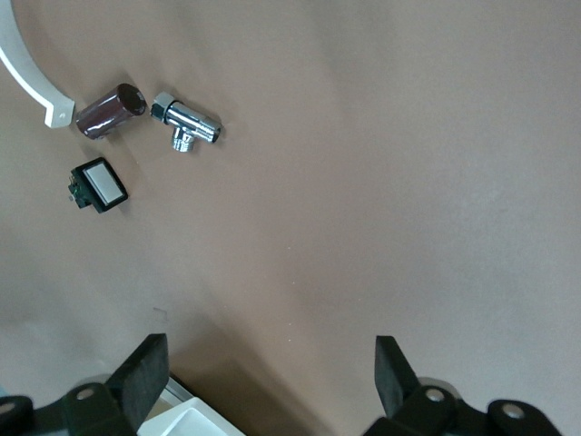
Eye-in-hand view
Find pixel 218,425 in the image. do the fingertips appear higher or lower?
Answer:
In the image, the fingertips appear higher than pixel 218,425.
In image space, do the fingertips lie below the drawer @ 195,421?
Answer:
No.
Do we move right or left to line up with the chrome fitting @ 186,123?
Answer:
I'd say left.
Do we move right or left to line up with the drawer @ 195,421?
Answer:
I'd say left.
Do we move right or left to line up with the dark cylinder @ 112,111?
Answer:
I'd say left.
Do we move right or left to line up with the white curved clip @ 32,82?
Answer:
I'd say left.
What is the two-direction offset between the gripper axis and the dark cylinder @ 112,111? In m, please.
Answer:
It's 0.147 m left and 0.145 m up in the gripper's frame.
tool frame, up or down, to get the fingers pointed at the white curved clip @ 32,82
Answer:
You'd move up.
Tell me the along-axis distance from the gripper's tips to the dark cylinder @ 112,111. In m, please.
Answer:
Roughly 0.150 m ahead of the tips.
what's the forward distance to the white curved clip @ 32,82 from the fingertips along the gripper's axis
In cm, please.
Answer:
The white curved clip @ 32,82: 17.5 cm.
